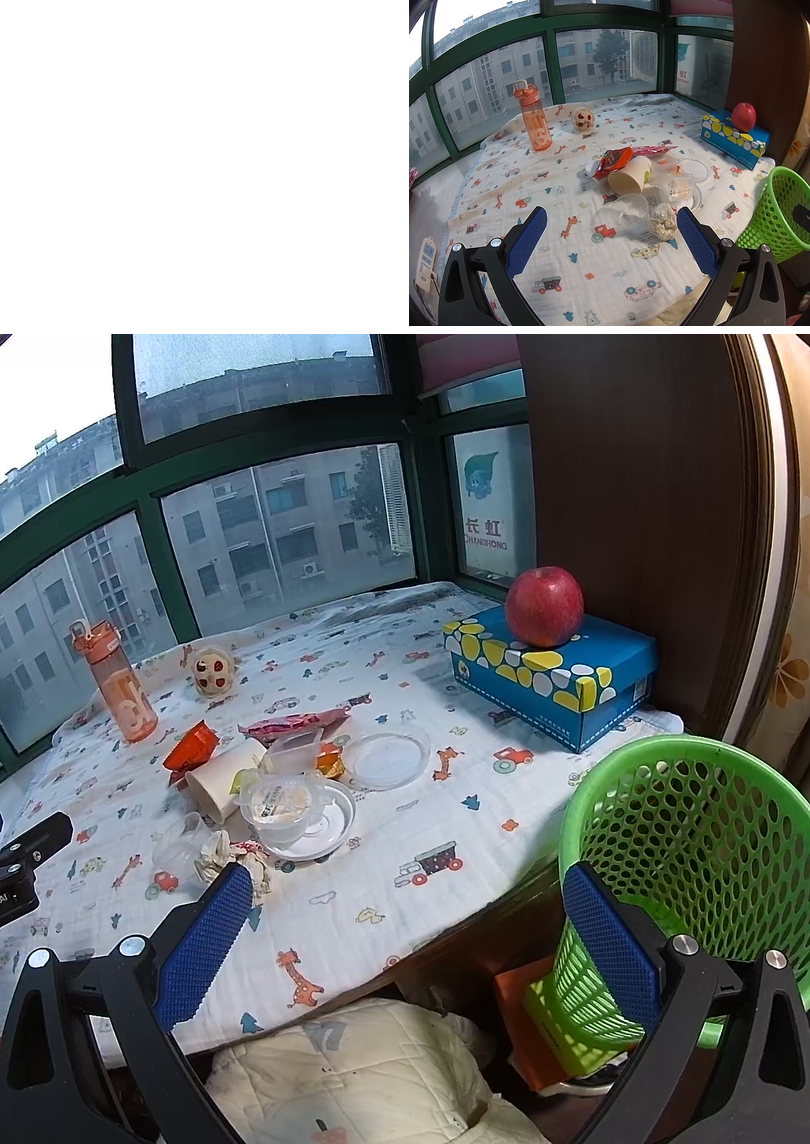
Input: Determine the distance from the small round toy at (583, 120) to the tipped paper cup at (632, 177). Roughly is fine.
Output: 32 centimetres.
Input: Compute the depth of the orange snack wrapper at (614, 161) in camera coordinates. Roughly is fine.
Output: 31 centimetres.
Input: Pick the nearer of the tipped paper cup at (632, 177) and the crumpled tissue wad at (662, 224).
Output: The crumpled tissue wad.
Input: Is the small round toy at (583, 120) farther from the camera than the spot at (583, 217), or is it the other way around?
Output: The small round toy at (583, 120).
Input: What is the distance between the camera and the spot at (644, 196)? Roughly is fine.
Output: 33 centimetres.
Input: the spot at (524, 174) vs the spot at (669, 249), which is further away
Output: The spot at (524, 174).
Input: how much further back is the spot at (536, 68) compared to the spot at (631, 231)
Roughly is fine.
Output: 28 centimetres.
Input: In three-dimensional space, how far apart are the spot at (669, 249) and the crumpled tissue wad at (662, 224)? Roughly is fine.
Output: 5 centimetres.
